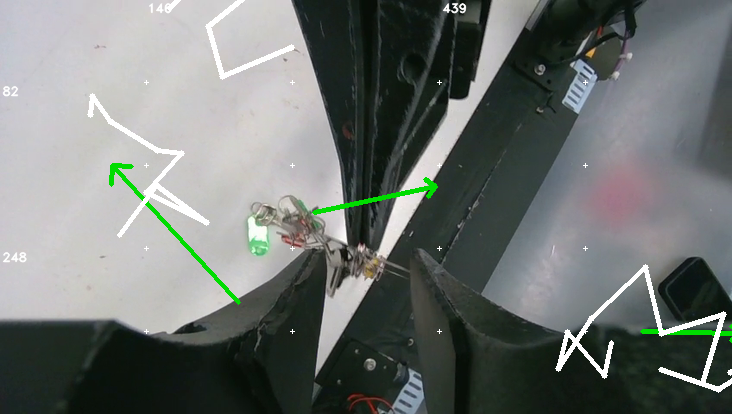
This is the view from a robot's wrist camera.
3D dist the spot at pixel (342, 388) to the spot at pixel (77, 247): 0.34 m
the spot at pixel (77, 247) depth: 0.40 m
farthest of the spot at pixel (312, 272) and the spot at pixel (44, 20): The spot at pixel (44, 20)
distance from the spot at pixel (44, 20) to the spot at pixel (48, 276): 0.28 m
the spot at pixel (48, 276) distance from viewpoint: 0.39 m
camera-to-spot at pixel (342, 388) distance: 0.44 m
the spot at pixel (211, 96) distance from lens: 0.43 m
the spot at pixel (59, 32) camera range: 0.41 m
